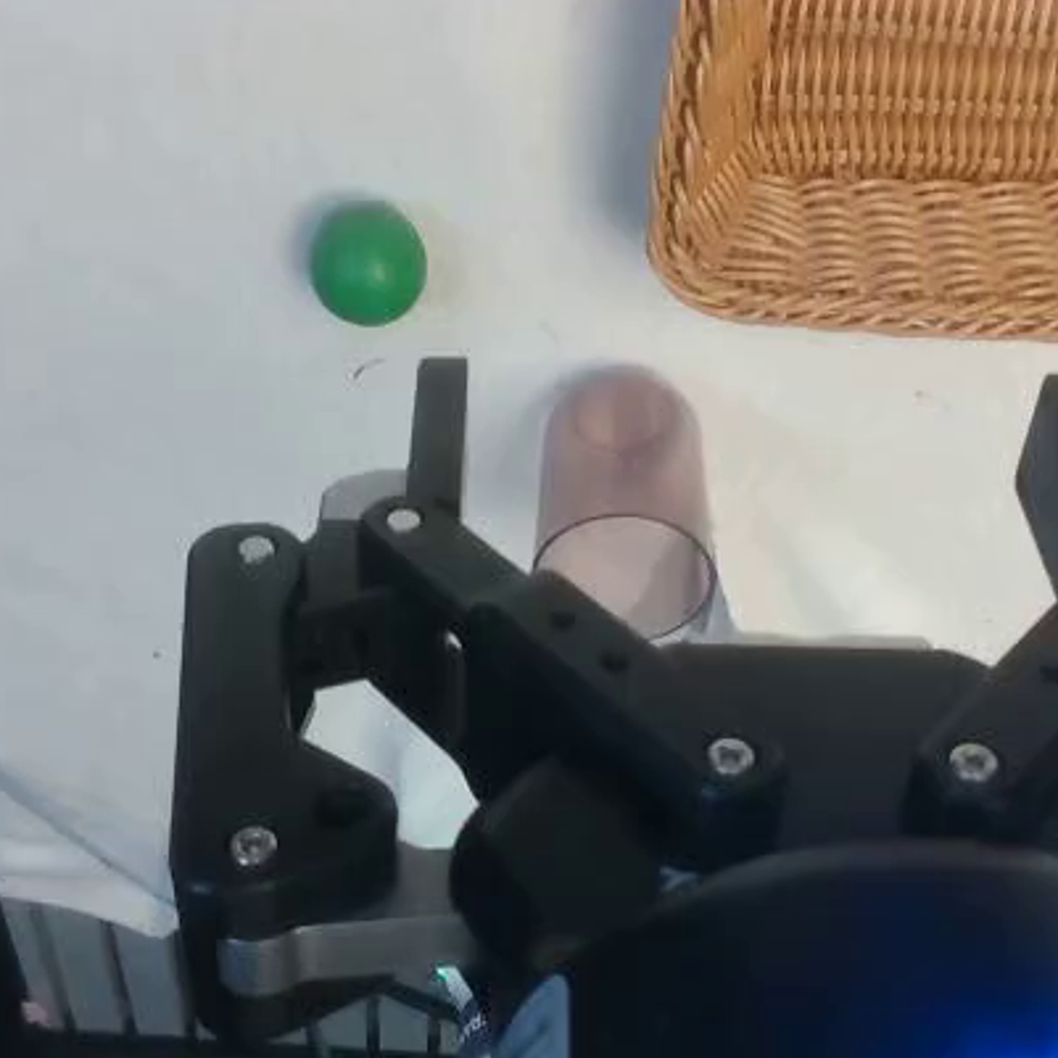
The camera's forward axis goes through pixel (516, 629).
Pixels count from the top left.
How many centimeters is the green ball from the camera along each axis? The axes are x right, y down, z forward; give signed x, y, z. -> (-5.3, -13.7, 57.6)
